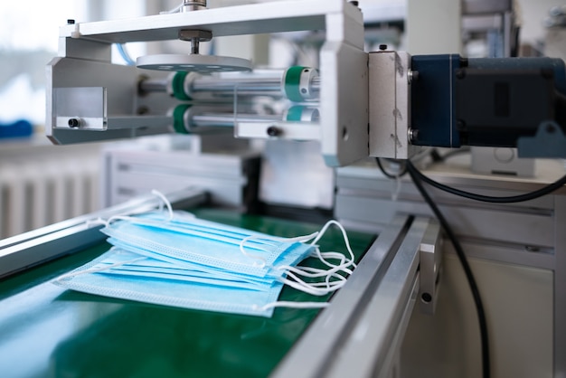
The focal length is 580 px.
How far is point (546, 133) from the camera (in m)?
0.384
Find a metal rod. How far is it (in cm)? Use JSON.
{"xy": [230, 85], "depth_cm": 54.5}
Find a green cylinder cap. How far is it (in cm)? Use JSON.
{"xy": [294, 83], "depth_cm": 47.5}
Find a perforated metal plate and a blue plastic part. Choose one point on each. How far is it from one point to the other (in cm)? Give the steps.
Perforated metal plate: at (193, 63), depth ~ 45.1 cm
Blue plastic part: at (443, 93), depth ~ 42.3 cm
Difference in the image plane ~ 18.8 cm
Depth difference = 45.1 - 42.3 = 2.8 cm
Total distance = sqrt(difference in the image plane**2 + depth difference**2) = sqrt(18.8**2 + 2.8**2) = 19.0 cm
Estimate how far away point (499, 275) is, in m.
0.557
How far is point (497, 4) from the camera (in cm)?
70.9
